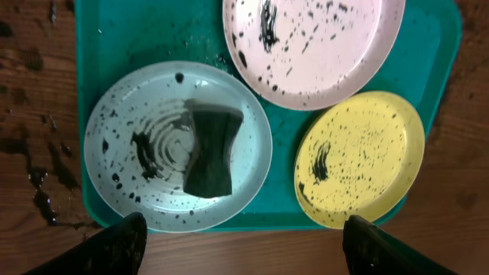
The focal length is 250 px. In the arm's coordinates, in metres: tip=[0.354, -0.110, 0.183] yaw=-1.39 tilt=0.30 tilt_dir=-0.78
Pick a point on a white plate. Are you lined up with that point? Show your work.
White plate: at (309, 53)
Going straight down, the gripper lands at: (205, 130)
Offset right in the image ≈ 0.115 m
Offset up in the image ≈ 0.073 m
Image right, in the arm's axes = (cos(yaw), sin(yaw)) = (cos(-1.39), sin(-1.39)) = (0.180, -0.984)
Image up, in the arm's axes = (-sin(yaw), cos(yaw)) = (0.984, 0.180)
Move = offset right × image right + offset up × image up = 0.115 × (0.180, -0.984) + 0.073 × (0.984, 0.180) = (0.093, -0.100) m
Goal = tip + move = (0.354, -0.110) + (0.093, -0.100) = (0.447, -0.210) m
Distance to move = √(0.093² + (-0.100)²) = 0.137 m
Lined up (within 0.02 m)? 0.137 ≥ 0.02, so no
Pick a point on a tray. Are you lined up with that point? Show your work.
Tray: at (134, 33)
Going straight down, the gripper lands at: (205, 130)
Offset right in the image ≈ -0.058 m
Offset up in the image ≈ 0.087 m
Image right, in the arm's axes = (cos(yaw), sin(yaw)) = (cos(-1.39), sin(-1.39)) = (0.180, -0.984)
Image up, in the arm's axes = (-sin(yaw), cos(yaw)) = (0.984, 0.180)
Move = offset right × image right + offset up × image up = -0.058 × (0.180, -0.984) + 0.087 × (0.984, 0.180) = (0.075, 0.073) m
Goal = tip + move = (0.354, -0.110) + (0.075, 0.073) = (0.429, -0.037) m
Distance to move = √(0.075² + 0.073²) = 0.105 m
Lined up (within 0.02 m)? 0.105 ≥ 0.02, so no
